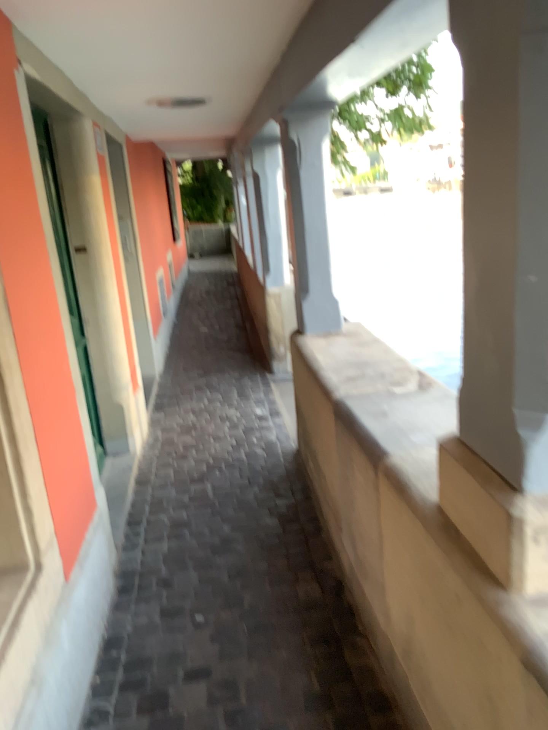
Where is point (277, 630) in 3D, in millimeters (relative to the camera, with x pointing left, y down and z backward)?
(-6, 934, -2107)

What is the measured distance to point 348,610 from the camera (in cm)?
221

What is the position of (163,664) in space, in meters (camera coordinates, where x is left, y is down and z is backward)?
(0.37, 1.00, -2.00)

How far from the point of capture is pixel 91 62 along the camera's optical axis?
8.22 feet

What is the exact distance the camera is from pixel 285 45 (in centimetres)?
250

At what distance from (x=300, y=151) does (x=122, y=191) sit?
1499mm

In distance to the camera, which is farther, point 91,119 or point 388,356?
point 91,119

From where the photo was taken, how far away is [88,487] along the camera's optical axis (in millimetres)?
2254

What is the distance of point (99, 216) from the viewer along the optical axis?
3.54 metres

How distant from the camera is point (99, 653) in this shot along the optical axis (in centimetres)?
206

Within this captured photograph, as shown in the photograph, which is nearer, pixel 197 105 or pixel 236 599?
pixel 236 599

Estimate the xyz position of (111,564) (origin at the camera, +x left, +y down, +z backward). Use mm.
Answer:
(657, 810, -2422)

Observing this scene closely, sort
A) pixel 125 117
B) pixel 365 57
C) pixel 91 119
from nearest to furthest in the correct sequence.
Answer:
pixel 365 57
pixel 91 119
pixel 125 117

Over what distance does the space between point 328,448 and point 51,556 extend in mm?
1116

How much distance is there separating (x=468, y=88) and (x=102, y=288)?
2.79 m

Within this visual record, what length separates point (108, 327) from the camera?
3.55 m

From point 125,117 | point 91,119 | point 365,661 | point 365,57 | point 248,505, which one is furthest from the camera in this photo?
point 125,117

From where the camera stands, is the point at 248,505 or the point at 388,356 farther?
the point at 248,505

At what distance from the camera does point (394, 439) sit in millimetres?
1820

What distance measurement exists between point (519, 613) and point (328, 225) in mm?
2871

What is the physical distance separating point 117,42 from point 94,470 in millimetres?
1652

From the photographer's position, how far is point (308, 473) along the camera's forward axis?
305 centimetres

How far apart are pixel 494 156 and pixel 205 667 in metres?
1.75
